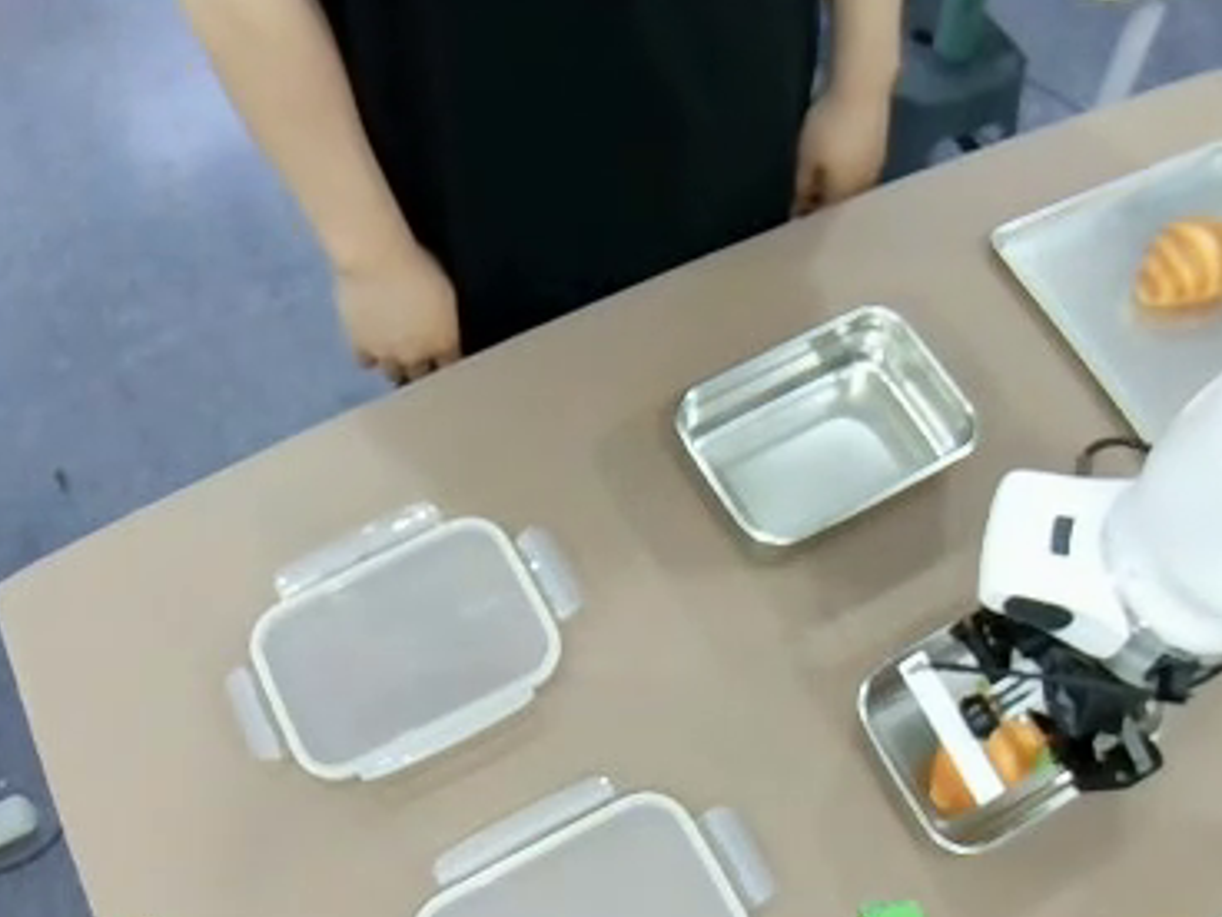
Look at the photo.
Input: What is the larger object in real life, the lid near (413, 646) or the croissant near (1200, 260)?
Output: the lid
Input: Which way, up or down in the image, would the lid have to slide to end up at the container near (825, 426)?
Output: up
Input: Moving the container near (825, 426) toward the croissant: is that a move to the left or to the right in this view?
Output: right
